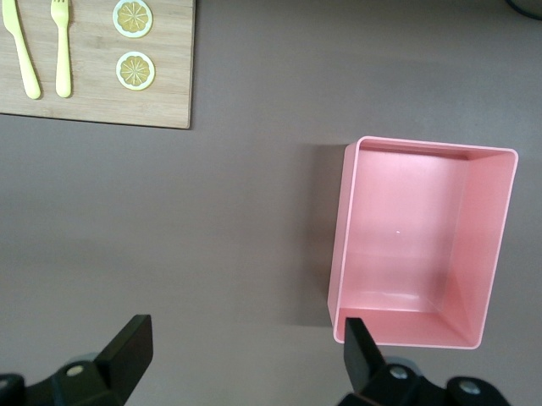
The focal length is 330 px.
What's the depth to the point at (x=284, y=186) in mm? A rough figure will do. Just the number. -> 571
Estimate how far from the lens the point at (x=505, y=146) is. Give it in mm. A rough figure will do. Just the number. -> 574
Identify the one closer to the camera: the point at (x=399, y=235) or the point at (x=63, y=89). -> point at (x=63, y=89)
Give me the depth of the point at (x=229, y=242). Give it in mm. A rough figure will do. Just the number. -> 583
